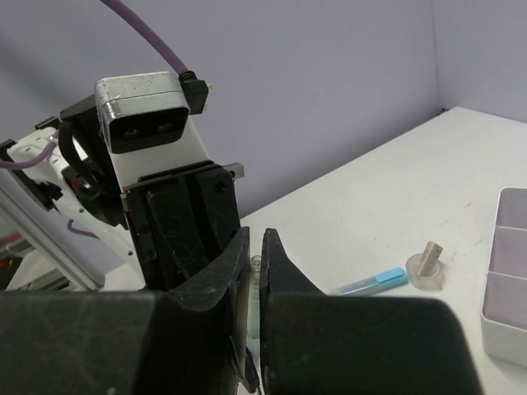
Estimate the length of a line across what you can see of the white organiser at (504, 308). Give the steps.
Actual size: about 19.0 cm
Opposite edges: (503, 189), (503, 359)
Size in the image = 359 - 189 = 170 px
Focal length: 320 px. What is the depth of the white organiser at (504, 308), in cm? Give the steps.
Depth = focal length * actual size / size in the image = 320 * 19.0 / 170 = 35.8 cm
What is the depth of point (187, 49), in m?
0.632
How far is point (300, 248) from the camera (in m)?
0.623
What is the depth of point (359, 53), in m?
0.750
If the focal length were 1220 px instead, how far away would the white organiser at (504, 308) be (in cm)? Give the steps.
Depth = focal length * actual size / size in the image = 1220 * 19.0 / 170 = 136.4 cm
